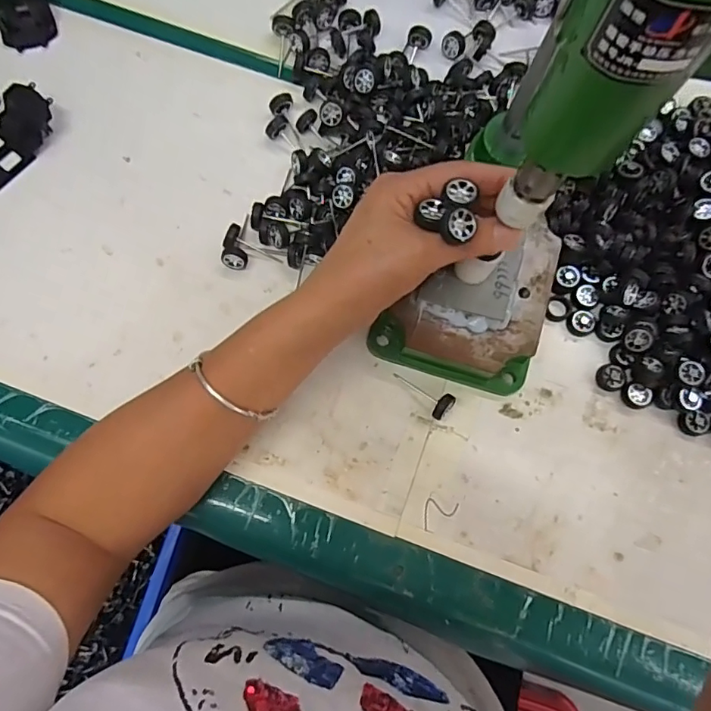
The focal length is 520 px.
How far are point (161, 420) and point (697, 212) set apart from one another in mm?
403

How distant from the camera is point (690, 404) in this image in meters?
0.38

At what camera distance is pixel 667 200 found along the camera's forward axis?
0.41 metres

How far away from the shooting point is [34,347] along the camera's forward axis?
369mm

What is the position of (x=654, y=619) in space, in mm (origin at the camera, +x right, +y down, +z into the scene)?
(199, 179, 356)

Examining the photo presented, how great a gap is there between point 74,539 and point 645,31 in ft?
1.09

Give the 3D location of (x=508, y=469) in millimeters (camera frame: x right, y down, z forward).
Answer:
(108, 83, 379)

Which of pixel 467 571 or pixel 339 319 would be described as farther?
pixel 467 571

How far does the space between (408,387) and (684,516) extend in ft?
0.69

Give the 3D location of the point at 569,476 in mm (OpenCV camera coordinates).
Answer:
(150, 88, 379)

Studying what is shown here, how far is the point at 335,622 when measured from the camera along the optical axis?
1.173 ft

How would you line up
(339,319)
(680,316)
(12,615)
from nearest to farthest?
1. (12,615)
2. (339,319)
3. (680,316)

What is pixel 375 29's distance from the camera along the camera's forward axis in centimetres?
45.2

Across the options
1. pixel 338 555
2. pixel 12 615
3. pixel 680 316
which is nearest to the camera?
pixel 12 615

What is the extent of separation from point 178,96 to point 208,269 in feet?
0.53

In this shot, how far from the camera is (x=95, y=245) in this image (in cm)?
39.4

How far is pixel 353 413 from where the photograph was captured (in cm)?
37.9

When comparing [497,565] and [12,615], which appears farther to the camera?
[497,565]

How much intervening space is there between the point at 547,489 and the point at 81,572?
307mm

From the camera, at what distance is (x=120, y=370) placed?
372mm

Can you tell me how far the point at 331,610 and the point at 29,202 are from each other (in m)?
0.40

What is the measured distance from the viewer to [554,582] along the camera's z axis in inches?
14.11
